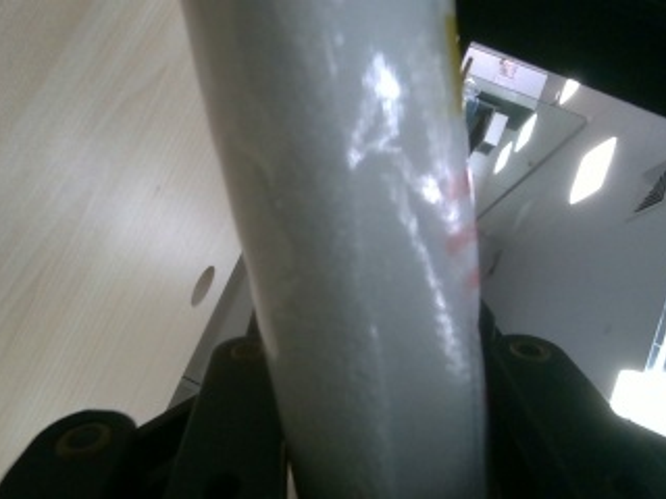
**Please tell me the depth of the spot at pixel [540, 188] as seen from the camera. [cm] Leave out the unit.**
358.3

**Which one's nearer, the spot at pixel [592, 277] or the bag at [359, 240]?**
bag at [359, 240]

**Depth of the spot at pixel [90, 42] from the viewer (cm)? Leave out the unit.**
21.0

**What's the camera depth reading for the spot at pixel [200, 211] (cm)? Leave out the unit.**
41.9

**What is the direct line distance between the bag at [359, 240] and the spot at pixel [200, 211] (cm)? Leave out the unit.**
38.6

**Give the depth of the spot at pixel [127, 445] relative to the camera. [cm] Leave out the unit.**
6.3

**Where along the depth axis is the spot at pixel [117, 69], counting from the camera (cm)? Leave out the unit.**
23.4

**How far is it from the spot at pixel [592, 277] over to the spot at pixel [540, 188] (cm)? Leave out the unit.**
96.7

